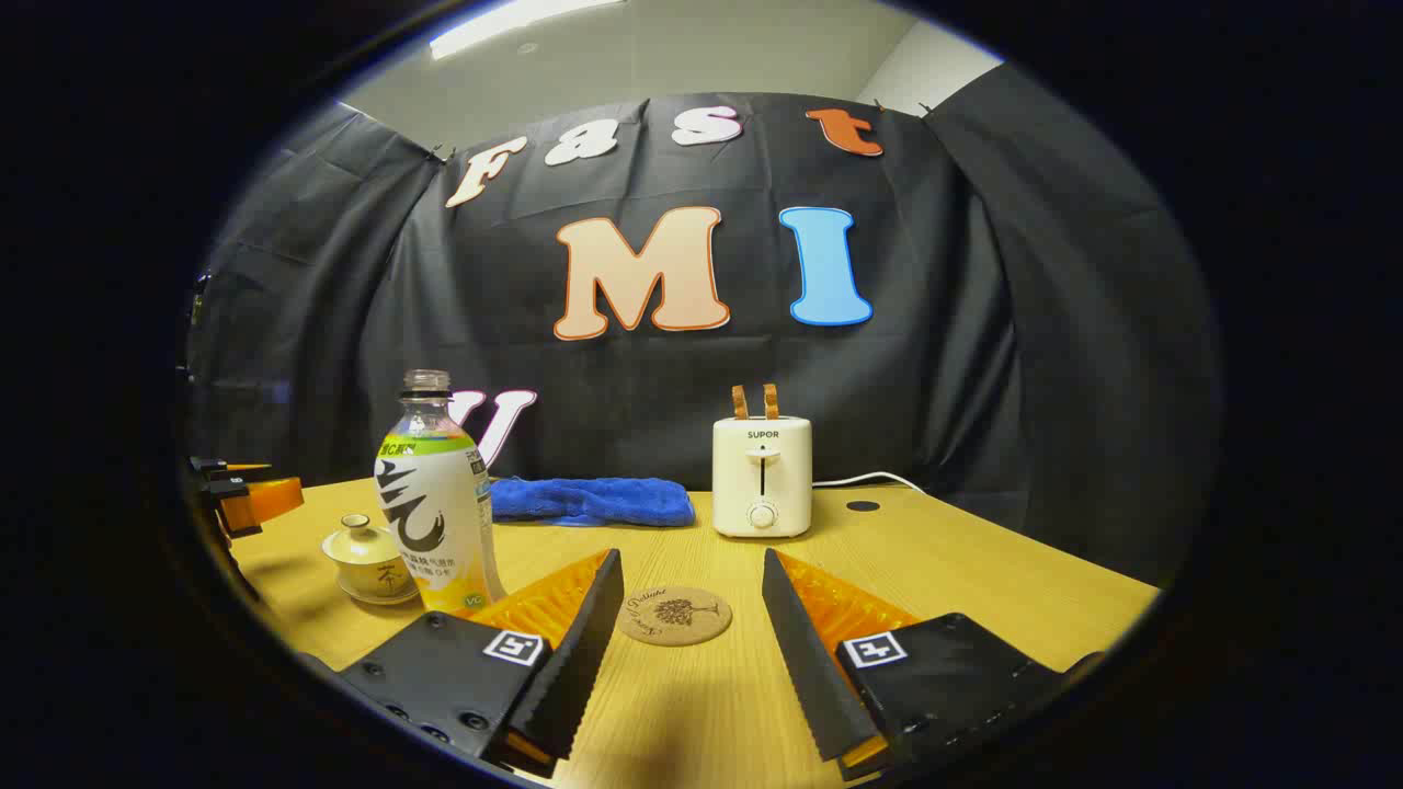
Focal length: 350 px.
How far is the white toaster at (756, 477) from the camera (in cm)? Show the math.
True span ≈ 12.2 cm
Edges: (713, 477), (811, 477)
Span in the image = 811 - 713 = 98 px
Depth = focal length × true span / span in the image = 350 × 12.2 / 98 = 43.6 cm
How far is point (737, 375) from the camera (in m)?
0.69
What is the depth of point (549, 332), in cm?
73.1
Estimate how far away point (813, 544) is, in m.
0.39
